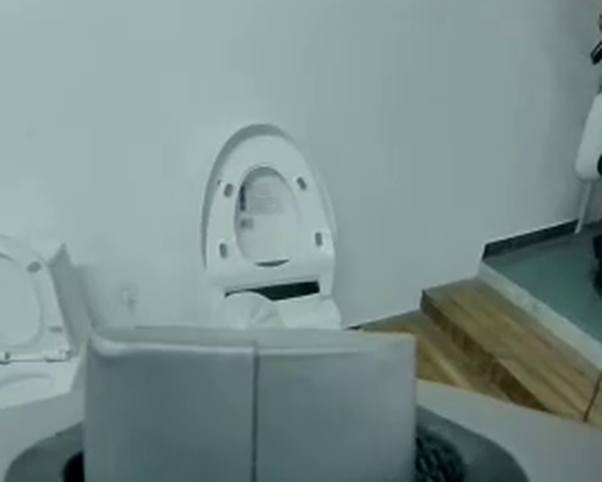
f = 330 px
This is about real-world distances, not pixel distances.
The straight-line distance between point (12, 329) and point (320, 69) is 1.297 m.
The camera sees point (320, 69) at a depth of 1.050 m.
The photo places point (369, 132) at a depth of 1.203 m.
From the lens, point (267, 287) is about 1.064 m away.
